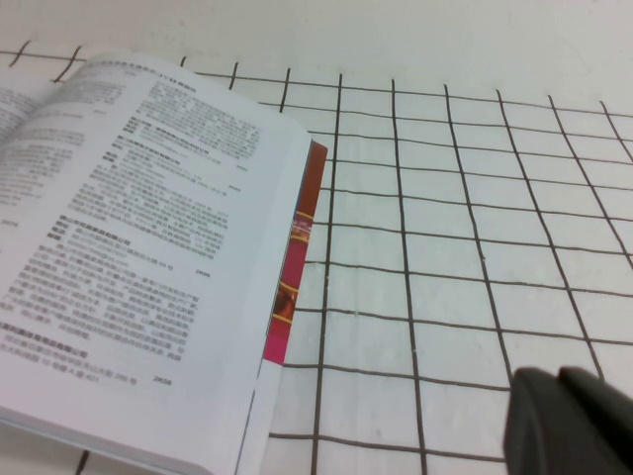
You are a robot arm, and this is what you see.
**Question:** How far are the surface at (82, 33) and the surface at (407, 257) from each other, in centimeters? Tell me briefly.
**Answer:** Straight-line distance, the surface at (82, 33) to the surface at (407, 257): 39.1 cm.

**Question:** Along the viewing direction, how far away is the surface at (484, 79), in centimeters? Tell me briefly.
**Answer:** The estimated depth of the surface at (484, 79) from the camera is 57.6 cm.

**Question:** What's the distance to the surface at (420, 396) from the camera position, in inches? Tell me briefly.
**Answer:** The surface at (420, 396) lies at roughly 11.7 in from the camera.

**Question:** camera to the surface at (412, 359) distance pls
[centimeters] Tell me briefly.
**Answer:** From the lens, the surface at (412, 359) is about 31.5 cm away.

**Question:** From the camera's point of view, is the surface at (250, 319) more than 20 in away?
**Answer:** nope

